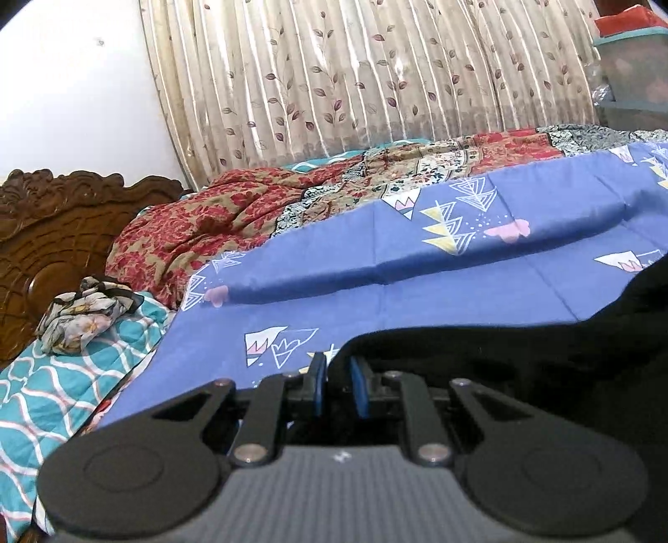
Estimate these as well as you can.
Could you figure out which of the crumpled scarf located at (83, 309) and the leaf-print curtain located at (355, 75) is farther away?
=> The leaf-print curtain, by depth.
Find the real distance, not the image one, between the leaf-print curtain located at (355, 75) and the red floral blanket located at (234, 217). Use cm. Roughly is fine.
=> Just about 77cm.
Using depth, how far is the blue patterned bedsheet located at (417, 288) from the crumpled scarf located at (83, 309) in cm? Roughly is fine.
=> About 64cm.
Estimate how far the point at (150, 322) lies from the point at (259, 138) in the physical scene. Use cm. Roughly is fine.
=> About 97cm.
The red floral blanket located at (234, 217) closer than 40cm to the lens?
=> No
